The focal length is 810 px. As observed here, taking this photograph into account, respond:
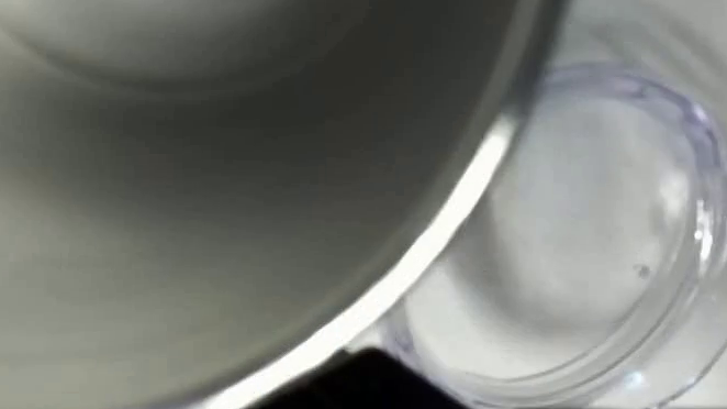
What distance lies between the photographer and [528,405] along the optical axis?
0.189 meters

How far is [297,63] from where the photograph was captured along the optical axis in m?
0.115

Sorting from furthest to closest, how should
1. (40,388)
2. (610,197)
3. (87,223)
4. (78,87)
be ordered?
(610,197) → (78,87) → (87,223) → (40,388)

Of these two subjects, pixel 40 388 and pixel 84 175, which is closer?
pixel 40 388

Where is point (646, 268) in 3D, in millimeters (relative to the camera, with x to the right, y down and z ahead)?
(62, 14, 177)

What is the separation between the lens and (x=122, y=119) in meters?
0.111

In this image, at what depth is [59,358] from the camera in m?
0.068

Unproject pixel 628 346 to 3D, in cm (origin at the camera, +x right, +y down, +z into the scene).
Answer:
(6.0, 3.2, 18.5)

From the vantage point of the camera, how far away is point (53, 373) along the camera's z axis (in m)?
0.067

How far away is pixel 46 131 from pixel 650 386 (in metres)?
0.148

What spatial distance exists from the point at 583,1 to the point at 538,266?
0.058m

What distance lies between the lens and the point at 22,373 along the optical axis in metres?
0.067

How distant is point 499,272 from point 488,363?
0.076 ft

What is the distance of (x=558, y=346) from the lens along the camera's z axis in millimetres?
185

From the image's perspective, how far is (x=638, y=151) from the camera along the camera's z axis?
16.5cm

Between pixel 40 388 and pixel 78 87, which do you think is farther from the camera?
pixel 78 87

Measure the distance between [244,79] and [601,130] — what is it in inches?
3.16
